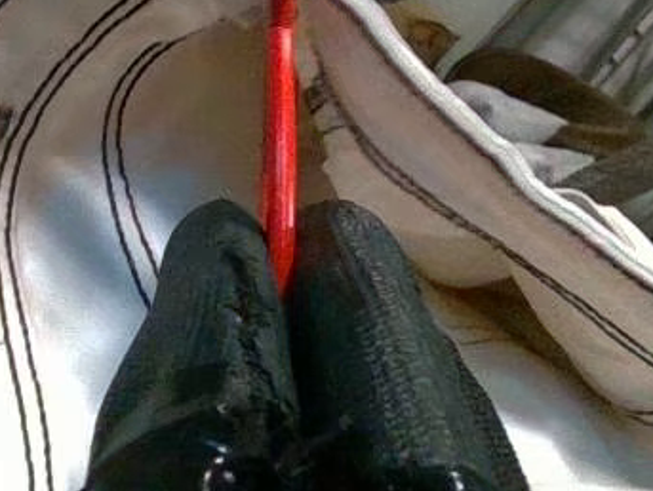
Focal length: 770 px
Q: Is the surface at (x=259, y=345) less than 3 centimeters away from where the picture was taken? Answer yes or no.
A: No.
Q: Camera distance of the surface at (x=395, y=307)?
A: Approximately 7.2 centimeters.
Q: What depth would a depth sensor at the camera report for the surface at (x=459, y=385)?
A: Approximately 6.7 centimeters.
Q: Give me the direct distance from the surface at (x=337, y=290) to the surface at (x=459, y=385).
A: Approximately 1.4 centimeters.
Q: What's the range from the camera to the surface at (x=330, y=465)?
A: Approximately 6.4 centimeters.
